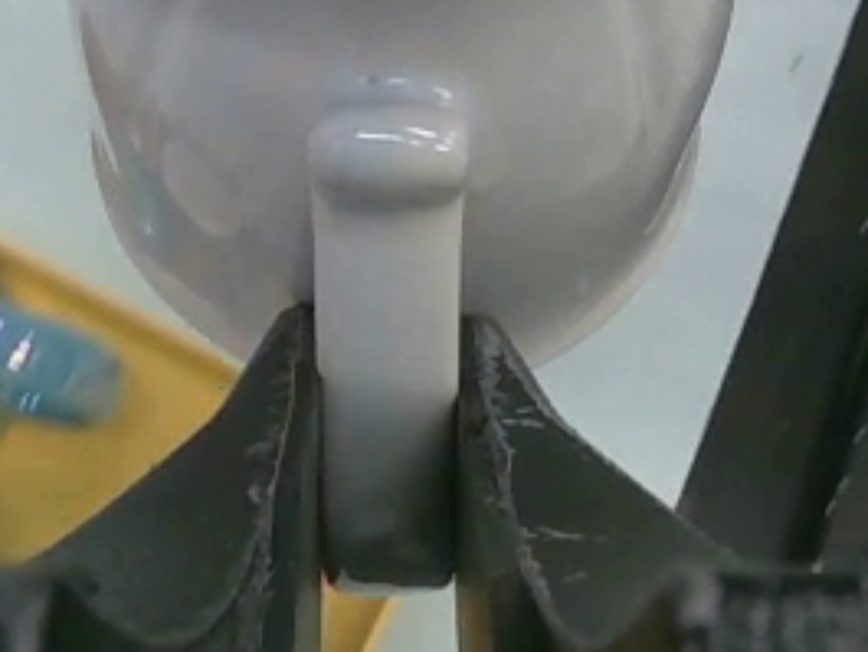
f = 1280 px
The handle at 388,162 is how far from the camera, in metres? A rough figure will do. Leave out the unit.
0.11
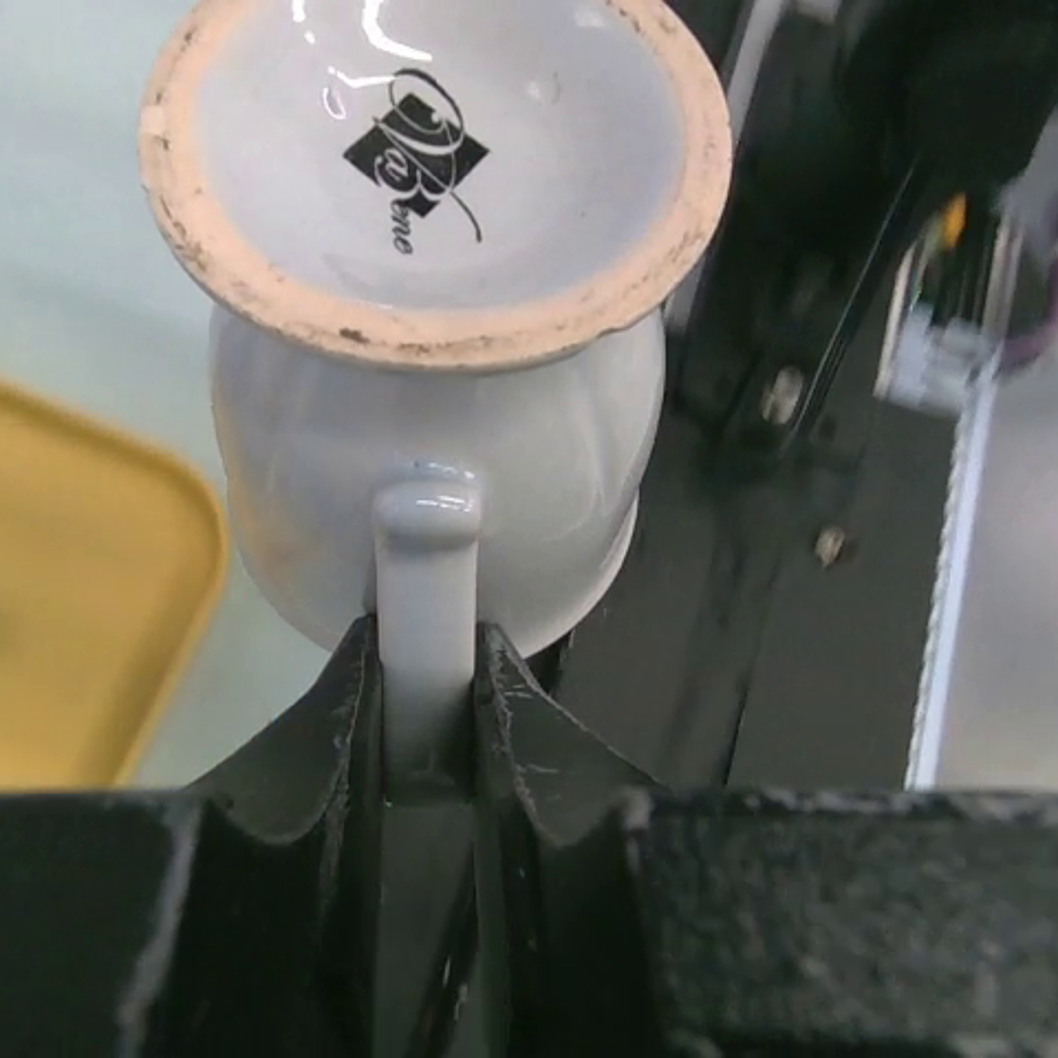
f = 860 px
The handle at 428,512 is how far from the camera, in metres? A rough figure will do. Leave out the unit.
0.11
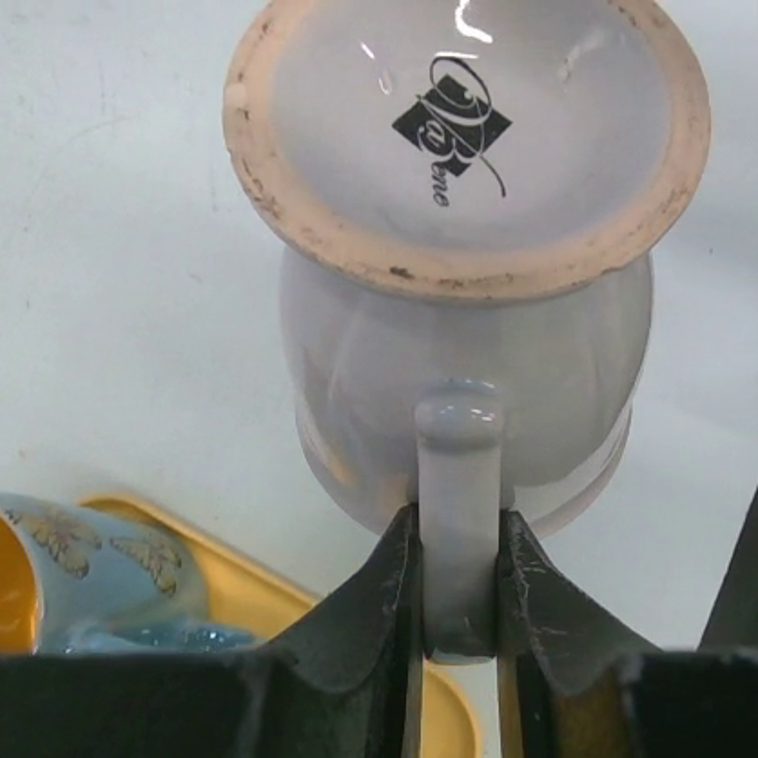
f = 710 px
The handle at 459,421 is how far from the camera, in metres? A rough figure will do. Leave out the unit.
0.11
